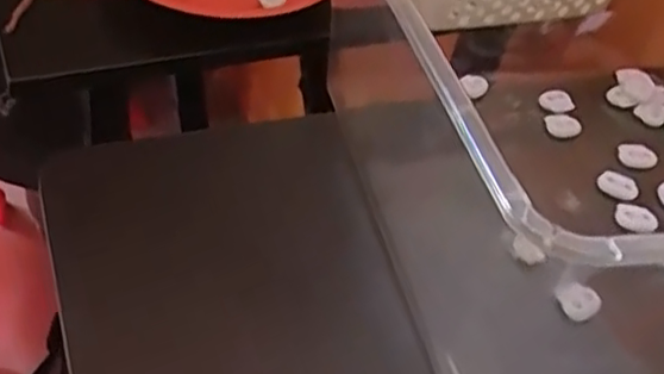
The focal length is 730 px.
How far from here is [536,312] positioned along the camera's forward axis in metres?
0.408

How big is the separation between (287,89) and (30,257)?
73.6 cm

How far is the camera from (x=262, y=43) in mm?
544

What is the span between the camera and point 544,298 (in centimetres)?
41.5

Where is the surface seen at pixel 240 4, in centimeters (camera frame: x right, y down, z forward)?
(-7.6, -14.9, 58.6)

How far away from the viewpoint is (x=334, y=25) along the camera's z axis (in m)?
0.526

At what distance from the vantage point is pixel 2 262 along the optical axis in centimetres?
121.7

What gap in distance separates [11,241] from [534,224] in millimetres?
1181

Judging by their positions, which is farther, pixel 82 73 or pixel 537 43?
pixel 537 43

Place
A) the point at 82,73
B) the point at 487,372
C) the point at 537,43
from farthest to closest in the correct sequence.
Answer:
the point at 537,43, the point at 82,73, the point at 487,372

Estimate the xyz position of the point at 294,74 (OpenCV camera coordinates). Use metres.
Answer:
(-0.041, -0.113, 0.735)

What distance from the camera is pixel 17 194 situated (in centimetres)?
137.4

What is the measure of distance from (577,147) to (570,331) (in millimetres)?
156

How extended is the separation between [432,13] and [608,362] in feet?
0.951

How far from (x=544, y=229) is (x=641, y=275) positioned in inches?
8.88

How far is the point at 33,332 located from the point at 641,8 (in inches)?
42.12

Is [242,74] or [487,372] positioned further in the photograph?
[242,74]

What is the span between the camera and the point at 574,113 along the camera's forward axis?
1.775ft

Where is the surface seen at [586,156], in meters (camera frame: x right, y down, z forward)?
(0.160, -0.021, 0.514)

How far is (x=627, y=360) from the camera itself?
1.317ft

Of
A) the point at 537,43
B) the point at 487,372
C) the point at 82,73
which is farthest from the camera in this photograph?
the point at 537,43

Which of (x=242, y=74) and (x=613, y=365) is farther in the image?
(x=242, y=74)

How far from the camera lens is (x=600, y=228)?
0.466 m
